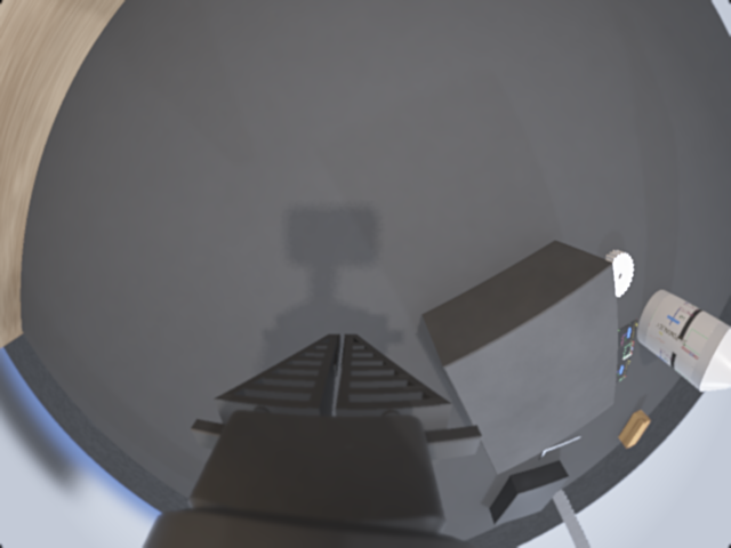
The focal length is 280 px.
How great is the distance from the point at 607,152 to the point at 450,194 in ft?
0.498

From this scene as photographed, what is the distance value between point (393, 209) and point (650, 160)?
0.262m

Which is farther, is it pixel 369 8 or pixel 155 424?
pixel 155 424

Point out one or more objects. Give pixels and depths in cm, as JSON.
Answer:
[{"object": "gear", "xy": [621, 270], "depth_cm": 17.5}, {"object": "hex key", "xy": [557, 445], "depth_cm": 25.5}, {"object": "block", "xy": [634, 428], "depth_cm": 24.2}, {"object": "card", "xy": [625, 348], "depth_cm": 21.3}, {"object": "box", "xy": [532, 351], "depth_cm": 13.3}]

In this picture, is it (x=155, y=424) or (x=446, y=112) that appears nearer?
(x=446, y=112)

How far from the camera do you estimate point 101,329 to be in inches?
8.14

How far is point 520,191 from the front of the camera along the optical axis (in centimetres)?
16.9

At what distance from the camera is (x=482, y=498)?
0.950ft

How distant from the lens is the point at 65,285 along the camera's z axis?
19.2 cm

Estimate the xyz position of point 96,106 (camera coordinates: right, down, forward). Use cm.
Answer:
(-24.5, -15.2, 13.9)

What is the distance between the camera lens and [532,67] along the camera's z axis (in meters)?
0.140

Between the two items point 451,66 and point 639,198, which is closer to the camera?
point 451,66

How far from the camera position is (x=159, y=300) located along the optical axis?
0.195 meters

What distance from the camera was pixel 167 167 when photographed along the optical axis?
16.3cm

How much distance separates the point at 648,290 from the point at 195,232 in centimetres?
42.8

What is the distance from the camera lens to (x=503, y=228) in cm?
17.8

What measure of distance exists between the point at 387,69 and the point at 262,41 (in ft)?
0.294

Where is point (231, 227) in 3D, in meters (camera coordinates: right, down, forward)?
(-0.092, -0.032, 0.177)
